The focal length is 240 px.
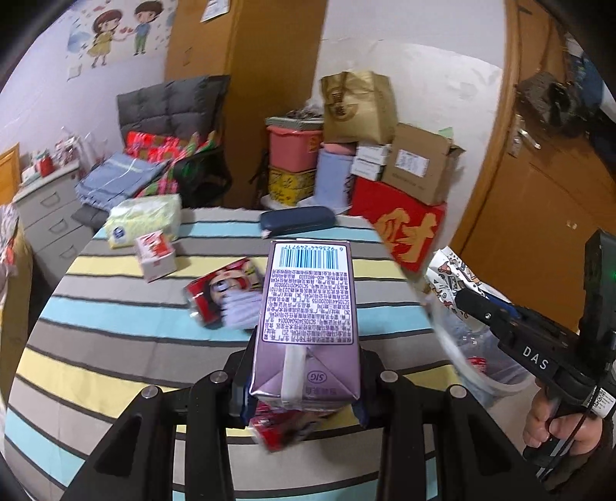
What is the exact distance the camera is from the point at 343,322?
86 millimetres

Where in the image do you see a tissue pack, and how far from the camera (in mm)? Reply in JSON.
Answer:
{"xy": [143, 220], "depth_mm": 306}

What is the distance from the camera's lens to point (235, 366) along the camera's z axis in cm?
8.6

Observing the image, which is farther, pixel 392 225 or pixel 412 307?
pixel 392 225

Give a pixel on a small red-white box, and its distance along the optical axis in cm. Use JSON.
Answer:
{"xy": [156, 254], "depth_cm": 27.4}

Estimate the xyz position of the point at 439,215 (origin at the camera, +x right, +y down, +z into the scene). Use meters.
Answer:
(0.511, -0.211, 0.785)

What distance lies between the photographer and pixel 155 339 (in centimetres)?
21.3

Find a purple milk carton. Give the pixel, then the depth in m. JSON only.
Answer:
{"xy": [308, 308], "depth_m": 0.089}

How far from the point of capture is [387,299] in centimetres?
31.5

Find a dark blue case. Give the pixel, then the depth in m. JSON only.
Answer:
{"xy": [297, 222], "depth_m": 0.406}

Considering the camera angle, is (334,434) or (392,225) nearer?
(334,434)

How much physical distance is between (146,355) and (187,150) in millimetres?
651

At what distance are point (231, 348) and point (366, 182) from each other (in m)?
0.874

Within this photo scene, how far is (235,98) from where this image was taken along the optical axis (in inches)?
29.38

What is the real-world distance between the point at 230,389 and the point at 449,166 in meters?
0.931

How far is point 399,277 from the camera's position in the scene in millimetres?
357

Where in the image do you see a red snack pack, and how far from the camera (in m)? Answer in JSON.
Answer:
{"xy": [220, 293], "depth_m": 0.226}

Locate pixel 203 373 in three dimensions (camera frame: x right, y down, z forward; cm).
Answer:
(-9.8, 9.9, 19.8)

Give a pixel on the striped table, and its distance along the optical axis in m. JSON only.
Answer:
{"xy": [116, 328], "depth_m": 0.208}

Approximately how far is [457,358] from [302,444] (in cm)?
21.4

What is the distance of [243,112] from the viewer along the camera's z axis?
0.818m

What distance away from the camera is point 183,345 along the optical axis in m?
0.217

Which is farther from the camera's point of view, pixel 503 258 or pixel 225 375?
pixel 503 258
